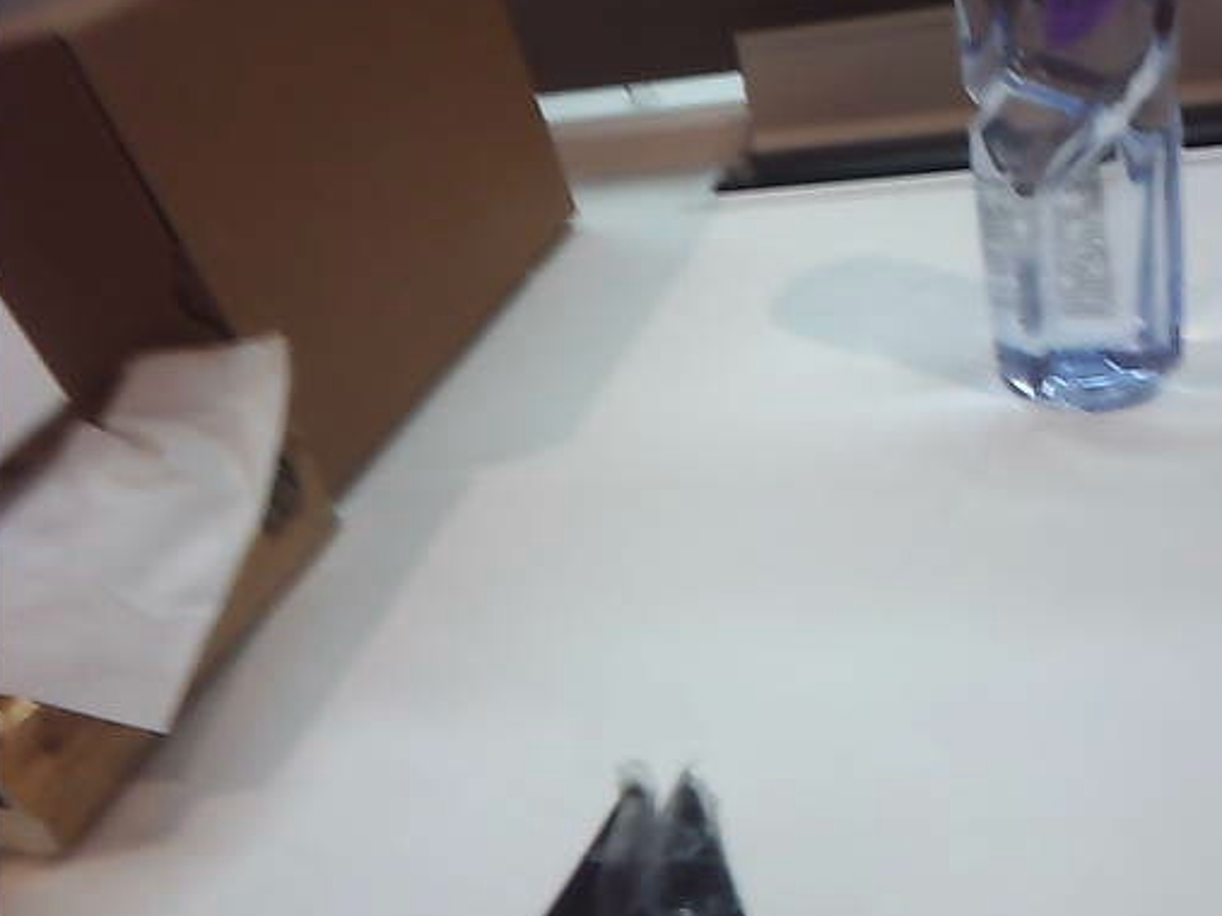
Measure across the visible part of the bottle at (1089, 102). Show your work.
Real span ≈ 5.7 cm
Endpoints: (974, 104), (1177, 101)
Span in pixels = √((1177 − 974)² + (104 − 101)²) = 203 px
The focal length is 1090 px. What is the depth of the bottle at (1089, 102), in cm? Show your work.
Depth = focal length × real span / span in pixels = 1090 × 5.7 / 203 = 30.6 cm
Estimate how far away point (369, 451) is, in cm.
41.5
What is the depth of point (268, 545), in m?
0.353
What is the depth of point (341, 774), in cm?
29.2
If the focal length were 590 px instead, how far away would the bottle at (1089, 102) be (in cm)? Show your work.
Depth = focal length × real span / span in pixels = 590 × 5.7 / 203 = 16.6 cm
